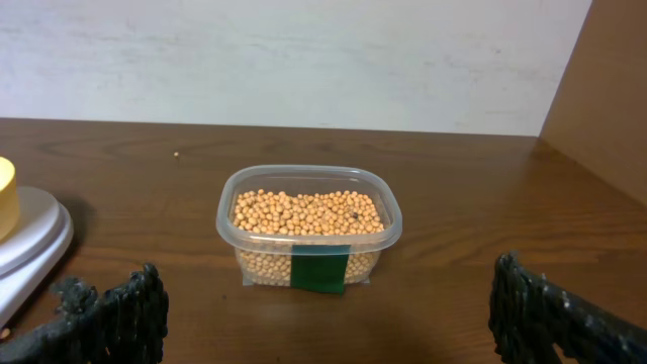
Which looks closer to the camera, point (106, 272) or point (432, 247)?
point (106, 272)

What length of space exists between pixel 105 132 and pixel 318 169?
0.403m

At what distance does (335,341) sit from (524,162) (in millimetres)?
482

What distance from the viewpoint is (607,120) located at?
524 mm

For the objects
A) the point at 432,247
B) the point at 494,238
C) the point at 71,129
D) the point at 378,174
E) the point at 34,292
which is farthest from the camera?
the point at 71,129

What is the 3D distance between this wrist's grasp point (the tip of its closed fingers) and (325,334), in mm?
187

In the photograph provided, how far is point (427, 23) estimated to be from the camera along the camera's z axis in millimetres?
544

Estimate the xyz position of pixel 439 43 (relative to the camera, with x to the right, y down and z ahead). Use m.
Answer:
(0.205, -0.235, 0.563)

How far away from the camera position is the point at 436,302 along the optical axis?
11.59 inches

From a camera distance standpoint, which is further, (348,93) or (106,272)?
(348,93)

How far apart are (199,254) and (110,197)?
15.7 cm

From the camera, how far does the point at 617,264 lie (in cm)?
35.7

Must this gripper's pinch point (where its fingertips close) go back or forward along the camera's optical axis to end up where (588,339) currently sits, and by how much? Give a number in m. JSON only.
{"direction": "back", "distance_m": 0.036}

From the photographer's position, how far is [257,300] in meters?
0.282

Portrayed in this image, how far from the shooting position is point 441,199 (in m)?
0.441

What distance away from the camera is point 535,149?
2.005ft

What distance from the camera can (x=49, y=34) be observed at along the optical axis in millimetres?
493

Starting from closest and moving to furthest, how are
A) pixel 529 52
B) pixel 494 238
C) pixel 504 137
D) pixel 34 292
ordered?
pixel 34 292 < pixel 494 238 < pixel 529 52 < pixel 504 137

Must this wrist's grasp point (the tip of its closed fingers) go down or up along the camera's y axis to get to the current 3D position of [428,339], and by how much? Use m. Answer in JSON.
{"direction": "down", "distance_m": 0.093}

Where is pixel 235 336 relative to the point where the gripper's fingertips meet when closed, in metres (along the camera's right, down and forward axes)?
(-0.066, 0.086, 0.158)

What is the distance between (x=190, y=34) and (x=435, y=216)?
1.497ft

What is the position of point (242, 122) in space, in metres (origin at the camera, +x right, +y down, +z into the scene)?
(-0.143, -0.105, 0.602)

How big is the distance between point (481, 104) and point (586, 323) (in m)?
0.650

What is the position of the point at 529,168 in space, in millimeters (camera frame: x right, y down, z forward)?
(348, -20, 543)

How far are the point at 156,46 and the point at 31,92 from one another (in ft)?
0.733

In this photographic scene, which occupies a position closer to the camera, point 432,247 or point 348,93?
point 432,247

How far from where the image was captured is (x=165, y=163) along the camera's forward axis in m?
0.466
